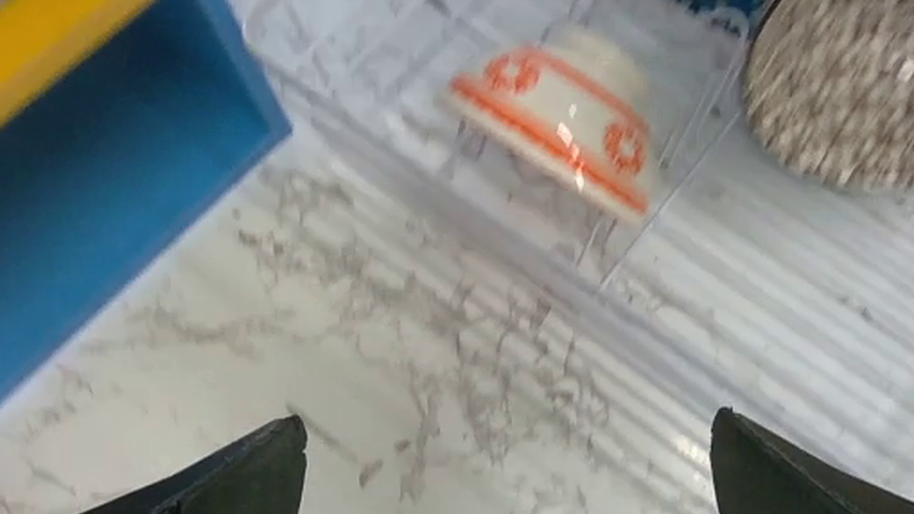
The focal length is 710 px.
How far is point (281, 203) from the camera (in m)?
0.408
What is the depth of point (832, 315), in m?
0.392
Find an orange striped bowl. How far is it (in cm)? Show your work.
Pixel: (559, 103)
Edge pixels: (496, 55), (654, 158)
Span in the image = sqrt((654 - 496)**2 + (158 - 55)**2) = 189 px
Physical span ~ 8.0 cm
Depth = focal length * physical span / span in the image = 710 * 8.0 / 189 = 30.1 cm
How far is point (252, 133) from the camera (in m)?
0.408
